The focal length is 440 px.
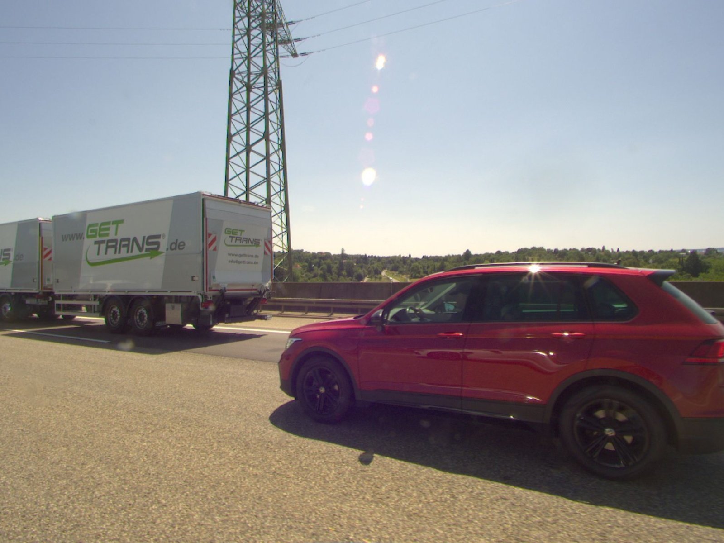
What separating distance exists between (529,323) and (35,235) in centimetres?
1744

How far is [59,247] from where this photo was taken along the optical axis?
14381 mm

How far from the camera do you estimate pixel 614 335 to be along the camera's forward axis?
11.3 ft

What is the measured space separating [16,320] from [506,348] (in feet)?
62.6

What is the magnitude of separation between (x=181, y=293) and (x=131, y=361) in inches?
130

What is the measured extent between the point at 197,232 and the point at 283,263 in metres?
43.7

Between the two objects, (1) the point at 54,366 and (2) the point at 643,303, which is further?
(1) the point at 54,366

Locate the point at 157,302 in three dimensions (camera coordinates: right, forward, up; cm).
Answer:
(-568, 1214, -83)

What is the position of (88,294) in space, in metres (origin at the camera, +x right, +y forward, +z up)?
(-9.25, 14.74, -0.76)

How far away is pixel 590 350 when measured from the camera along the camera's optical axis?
11.4ft

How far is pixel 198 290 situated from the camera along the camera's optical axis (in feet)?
36.0

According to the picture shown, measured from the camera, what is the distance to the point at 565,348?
3557 millimetres

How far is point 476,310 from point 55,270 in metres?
15.3

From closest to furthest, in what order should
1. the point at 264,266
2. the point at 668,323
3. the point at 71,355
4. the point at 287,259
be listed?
the point at 668,323, the point at 71,355, the point at 264,266, the point at 287,259

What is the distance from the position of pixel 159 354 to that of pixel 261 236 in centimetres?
455

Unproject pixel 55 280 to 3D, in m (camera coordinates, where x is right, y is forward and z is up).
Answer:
(-10.13, 14.37, -0.29)

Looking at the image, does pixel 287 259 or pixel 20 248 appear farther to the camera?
pixel 287 259

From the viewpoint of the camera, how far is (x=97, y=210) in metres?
13.3

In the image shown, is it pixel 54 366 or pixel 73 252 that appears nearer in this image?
pixel 54 366

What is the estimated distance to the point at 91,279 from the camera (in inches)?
528

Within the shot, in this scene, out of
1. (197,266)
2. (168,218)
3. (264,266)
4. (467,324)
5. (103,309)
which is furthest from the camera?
(103,309)

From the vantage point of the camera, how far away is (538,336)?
3.69m

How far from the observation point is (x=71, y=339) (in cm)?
1161
